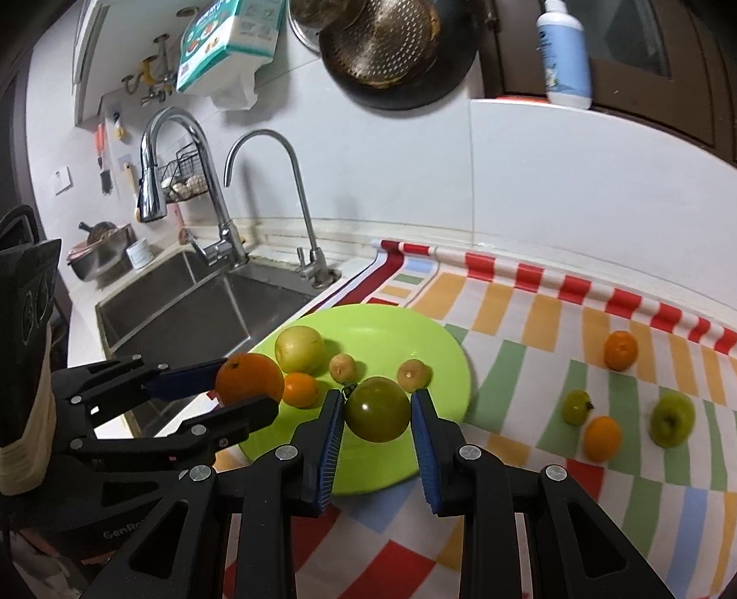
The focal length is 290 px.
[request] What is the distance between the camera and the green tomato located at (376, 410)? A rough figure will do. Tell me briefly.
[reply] Around 109 mm.
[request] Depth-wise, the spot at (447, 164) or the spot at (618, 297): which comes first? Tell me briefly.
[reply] the spot at (618, 297)
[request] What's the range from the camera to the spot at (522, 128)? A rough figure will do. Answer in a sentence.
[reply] It's 269 mm away.
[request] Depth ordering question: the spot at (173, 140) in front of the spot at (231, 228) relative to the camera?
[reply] No.
